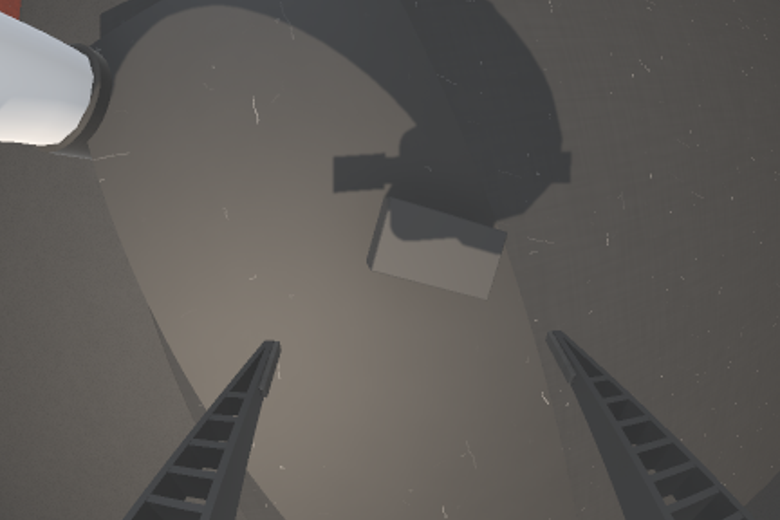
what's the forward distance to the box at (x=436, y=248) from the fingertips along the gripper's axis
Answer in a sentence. Along the gripper's pointing direction, the box lies ahead of the fingertips by 0.107 meters.
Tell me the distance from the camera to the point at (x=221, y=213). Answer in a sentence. Along the camera's viewing axis, the point at (x=221, y=213) is 0.251 meters out.
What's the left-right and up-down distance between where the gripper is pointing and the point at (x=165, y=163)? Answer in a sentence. The horizontal and vertical correction to target the point at (x=165, y=163) is 0.167 meters to the left and 0.035 meters up.
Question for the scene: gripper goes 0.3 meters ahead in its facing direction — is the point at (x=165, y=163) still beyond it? No.
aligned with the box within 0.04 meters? Yes.
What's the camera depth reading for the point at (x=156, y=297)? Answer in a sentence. The distance from the camera to the point at (x=156, y=297) is 0.253 meters.
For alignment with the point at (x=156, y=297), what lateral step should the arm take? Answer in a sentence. The horizontal offset in the image from the tool tip to the point at (x=156, y=297) is 0.181 meters to the left.
